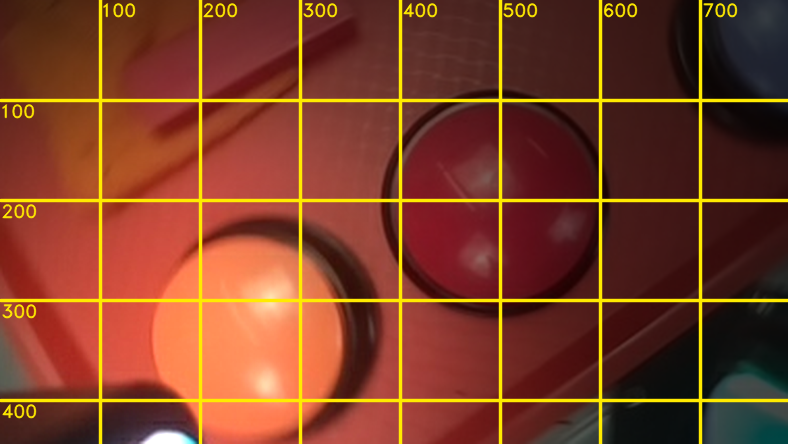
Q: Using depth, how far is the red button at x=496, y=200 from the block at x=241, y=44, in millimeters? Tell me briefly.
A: The red button at x=496, y=200 and the block at x=241, y=44 are 121 mm apart.
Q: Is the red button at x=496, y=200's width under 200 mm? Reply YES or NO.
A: YES.
